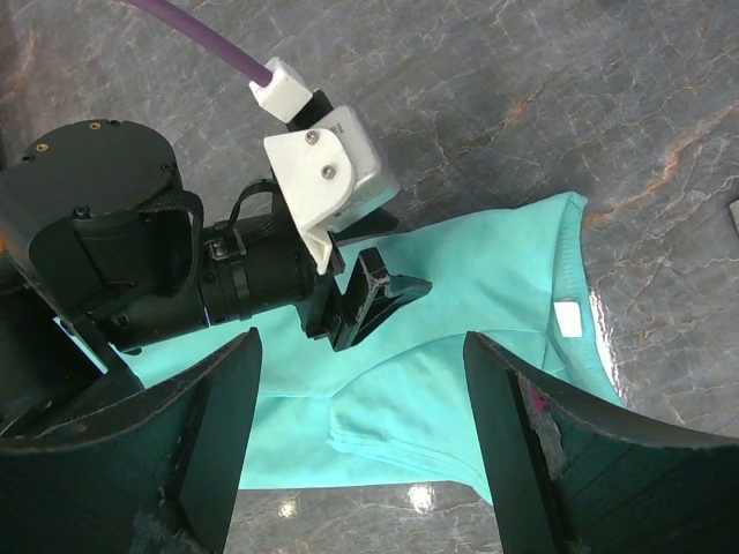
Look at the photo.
> Is there more horizontal room between the white tag located at (566, 311) and the right edge of the photo than between it and the left edge?
No.
> Fill the blank with left or right so the sentence is correct for the camera view: 'The gripper is not to the ___ of the white tag located at (566, 311).'
Right.
